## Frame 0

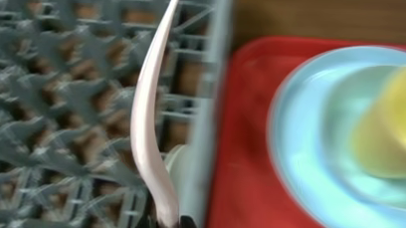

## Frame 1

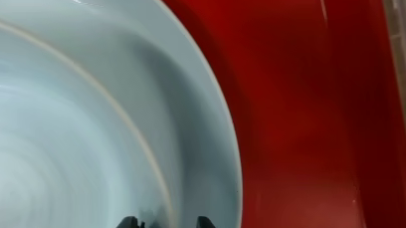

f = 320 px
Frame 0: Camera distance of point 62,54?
approx. 34.2 cm

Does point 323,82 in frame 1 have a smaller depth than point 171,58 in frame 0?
yep

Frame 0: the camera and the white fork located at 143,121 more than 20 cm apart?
nope

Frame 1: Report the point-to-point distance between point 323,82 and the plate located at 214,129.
approx. 5.3 cm

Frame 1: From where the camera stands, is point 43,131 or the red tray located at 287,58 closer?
point 43,131

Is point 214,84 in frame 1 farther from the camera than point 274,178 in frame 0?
nope

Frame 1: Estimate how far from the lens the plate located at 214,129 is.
approx. 12.2 cm

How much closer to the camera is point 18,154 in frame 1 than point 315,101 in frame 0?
20.5 cm

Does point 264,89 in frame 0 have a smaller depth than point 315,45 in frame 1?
nope

